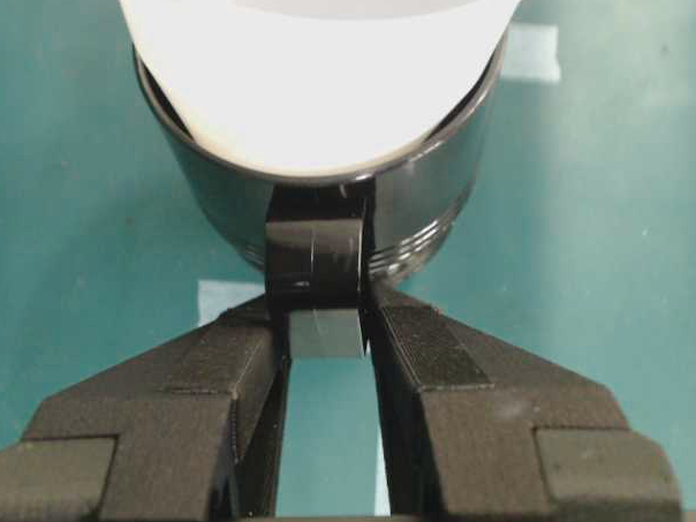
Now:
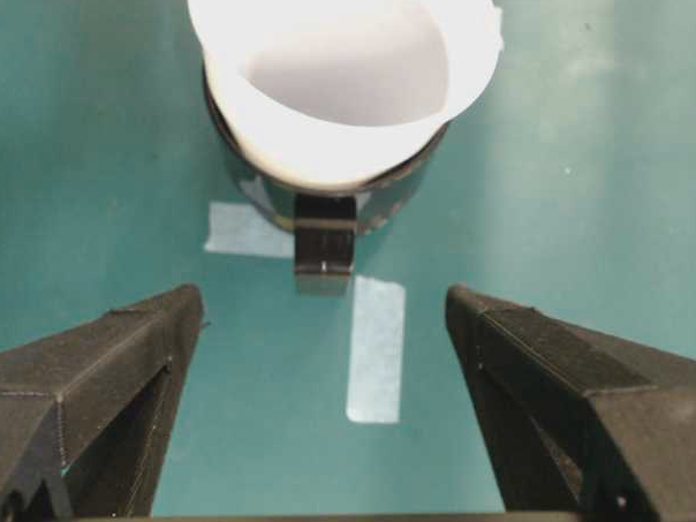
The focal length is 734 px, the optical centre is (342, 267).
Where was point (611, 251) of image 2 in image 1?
[695, 334]
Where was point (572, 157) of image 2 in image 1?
[646, 215]
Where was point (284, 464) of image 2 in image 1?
out of view
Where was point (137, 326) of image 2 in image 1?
on the gripper
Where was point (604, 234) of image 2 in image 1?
[686, 312]
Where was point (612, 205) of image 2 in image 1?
out of view
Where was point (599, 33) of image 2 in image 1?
[679, 60]
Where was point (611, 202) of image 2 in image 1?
[694, 271]
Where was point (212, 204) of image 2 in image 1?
[205, 276]
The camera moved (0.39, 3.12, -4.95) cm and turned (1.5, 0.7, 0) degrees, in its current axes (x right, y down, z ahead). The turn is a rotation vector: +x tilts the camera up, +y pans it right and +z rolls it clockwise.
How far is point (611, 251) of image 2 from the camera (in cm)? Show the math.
Same point in image 1: (695, 334)
Lens distortion: small
Without the rotation = (695, 334) rotated by (-1.5, -0.7, 0) degrees = (685, 353)
Parallax in y = 353 − 251 = 102 px
Pixels from centre = 353 − 267 = 86 px
Depth = (focal length × move down − pixels from centre × move ahead) ÷ parallax = (734 × 3.12 − 86 × (-4.95)) ÷ 102 = (2290.08 − (-425.7)) ÷ 102 = 2715.78 ÷ 102 = 26.6 cm
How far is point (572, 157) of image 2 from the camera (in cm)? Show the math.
Same point in image 1: (646, 215)
Lens distortion: small
Without the rotation = (646, 215) rotated by (-1.5, -0.7, 0) degrees = (635, 234)
Parallax in y = 234 − 157 = 77 px
Pixels from centre = 234 − 267 = -33 px
Depth = (focal length × move down − pixels from centre × move ahead) ÷ parallax = (734 × 3.12 − (-33) × (-4.95)) ÷ 77 = (2290.08 − 163.35) ÷ 77 = 2126.73 ÷ 77 = 27.6 cm
